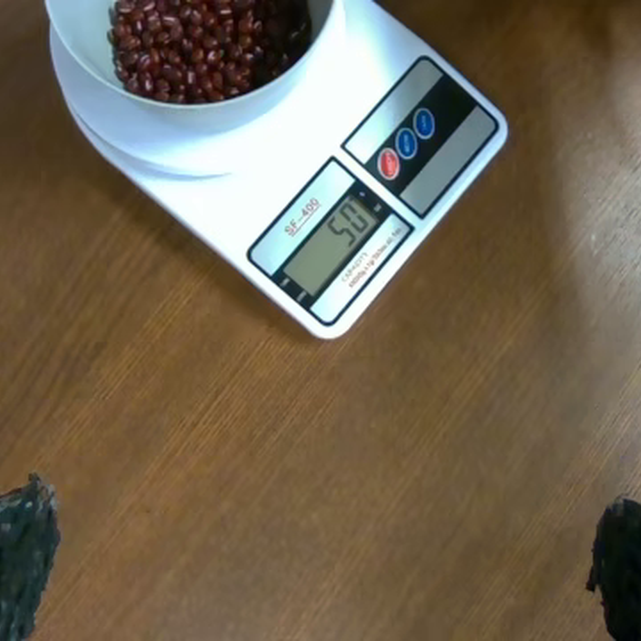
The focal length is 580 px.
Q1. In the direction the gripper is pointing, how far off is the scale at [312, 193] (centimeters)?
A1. 21.7cm.

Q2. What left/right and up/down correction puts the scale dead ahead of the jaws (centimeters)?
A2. 1.1cm to the left; 0.3cm up.

